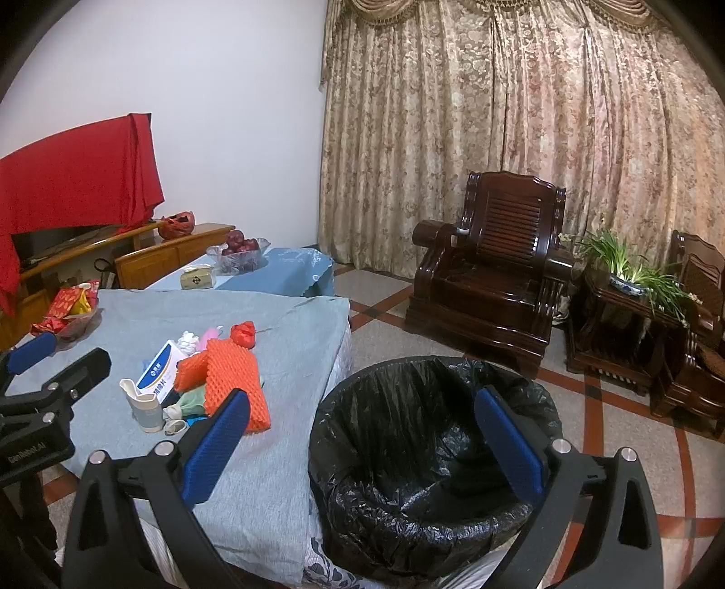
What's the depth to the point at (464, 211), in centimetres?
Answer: 171.8 cm
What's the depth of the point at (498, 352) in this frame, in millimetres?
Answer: 1396 mm
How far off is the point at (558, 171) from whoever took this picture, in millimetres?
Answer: 1379 mm
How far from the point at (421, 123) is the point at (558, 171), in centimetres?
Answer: 116.0 cm
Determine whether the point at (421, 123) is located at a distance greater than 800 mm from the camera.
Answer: yes
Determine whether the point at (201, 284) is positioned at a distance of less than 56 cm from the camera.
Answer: no
